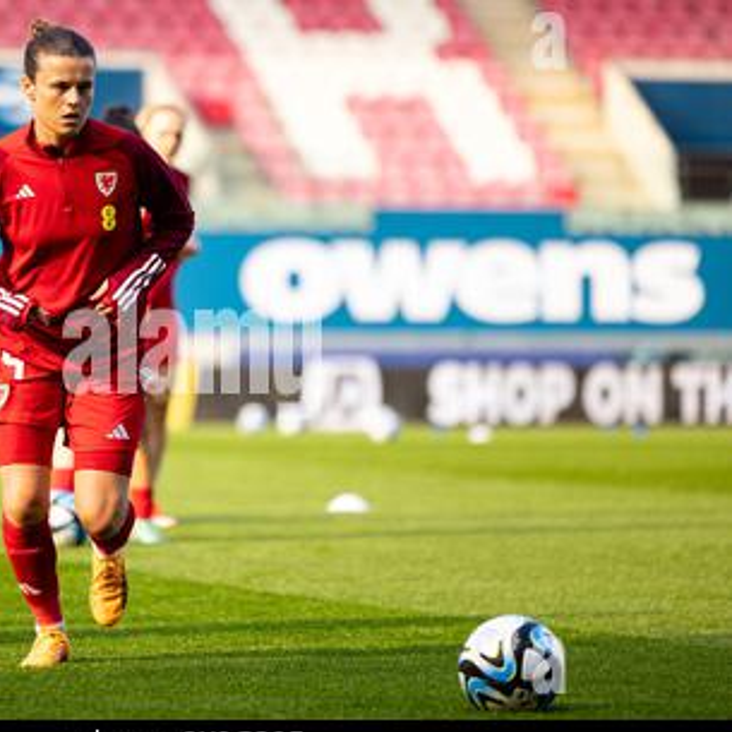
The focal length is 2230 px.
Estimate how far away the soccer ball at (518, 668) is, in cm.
682.4
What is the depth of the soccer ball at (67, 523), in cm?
1260.9
